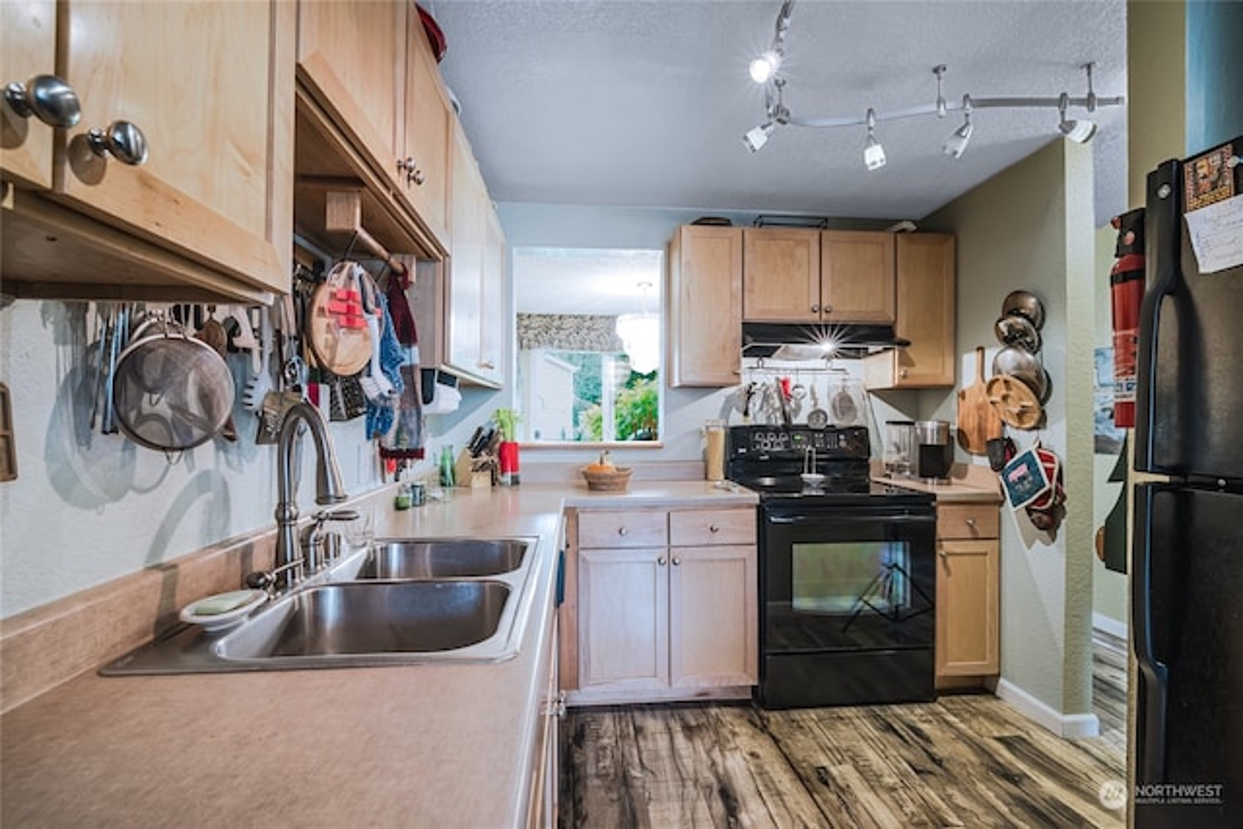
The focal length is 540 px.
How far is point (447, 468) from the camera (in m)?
2.64
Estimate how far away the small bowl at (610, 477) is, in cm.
256.4
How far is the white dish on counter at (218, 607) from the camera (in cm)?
84.3
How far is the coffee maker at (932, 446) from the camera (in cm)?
280.3
